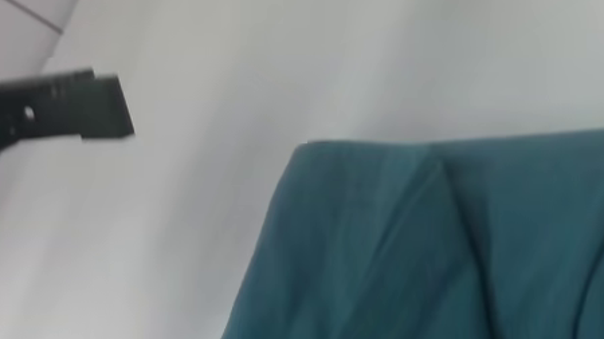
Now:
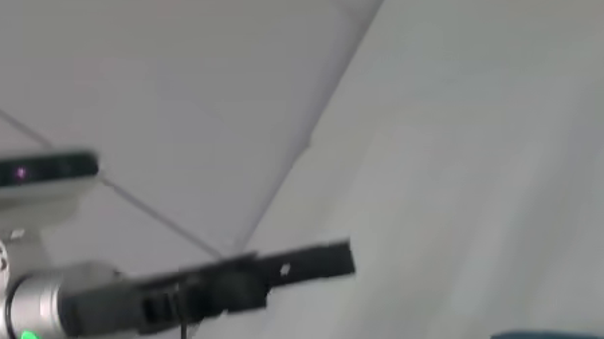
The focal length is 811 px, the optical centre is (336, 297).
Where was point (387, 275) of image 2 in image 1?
[234, 46]
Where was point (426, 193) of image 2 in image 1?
out of view
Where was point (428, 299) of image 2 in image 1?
[283, 81]
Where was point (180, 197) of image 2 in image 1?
out of view
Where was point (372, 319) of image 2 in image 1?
[216, 106]
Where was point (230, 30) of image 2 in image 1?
out of view
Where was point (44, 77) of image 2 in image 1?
out of view
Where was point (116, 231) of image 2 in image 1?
out of view
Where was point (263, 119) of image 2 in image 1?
out of view
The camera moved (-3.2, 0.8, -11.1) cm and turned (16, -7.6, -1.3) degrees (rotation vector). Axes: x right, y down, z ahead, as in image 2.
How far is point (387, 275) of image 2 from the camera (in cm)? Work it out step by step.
Same point in image 1: (234, 46)
Lens distortion: small
With the camera's turn undone = (234, 46) rotated by (-16, 7.6, 1.3) degrees = (348, 280)
Disparity in x = 348 - 387 = -39 px
Pixels from centre = 348 - 336 = 12 px
Depth = (focal length · move right - pixels from centre · move ahead) / disparity = (811 · (-3.2) - 12 · (-11.1)) / (-39) = (-2595.2 - (-133.2)) / (-39) = -2462 / (-39) = 63.1 cm
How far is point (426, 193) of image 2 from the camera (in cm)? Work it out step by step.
Same point in image 1: out of view, so can't triangulate
Depth by eye ≈ 65.8 cm
